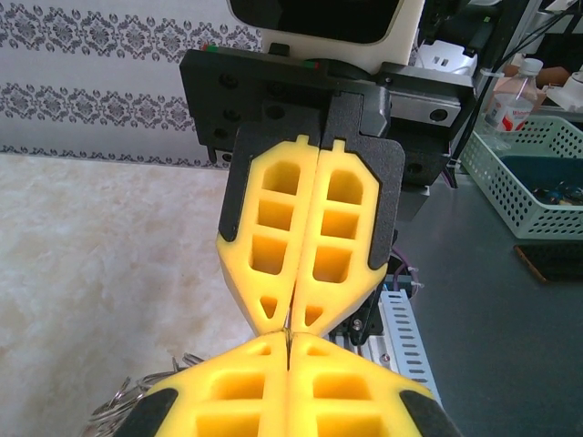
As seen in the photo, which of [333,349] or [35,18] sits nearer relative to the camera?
[333,349]

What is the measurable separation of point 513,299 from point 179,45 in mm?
663

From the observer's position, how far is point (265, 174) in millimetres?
111

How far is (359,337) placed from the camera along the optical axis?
0.429 meters

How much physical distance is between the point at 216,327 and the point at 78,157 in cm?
54.0

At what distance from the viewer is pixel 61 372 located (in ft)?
1.245

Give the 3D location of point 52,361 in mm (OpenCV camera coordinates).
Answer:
(-255, 153, 387)

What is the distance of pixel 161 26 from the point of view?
1.928ft

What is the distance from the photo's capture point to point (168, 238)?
54.2cm

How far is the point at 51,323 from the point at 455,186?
71.3 centimetres

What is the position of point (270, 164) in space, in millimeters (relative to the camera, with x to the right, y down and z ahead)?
(-5, -18, 111)

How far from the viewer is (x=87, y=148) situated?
0.736 meters

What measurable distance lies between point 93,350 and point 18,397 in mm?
75

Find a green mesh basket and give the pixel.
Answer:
[533, 177]

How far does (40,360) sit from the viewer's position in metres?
0.387

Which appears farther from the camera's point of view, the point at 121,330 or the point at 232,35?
the point at 232,35

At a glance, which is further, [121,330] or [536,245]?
[536,245]

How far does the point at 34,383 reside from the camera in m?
0.369
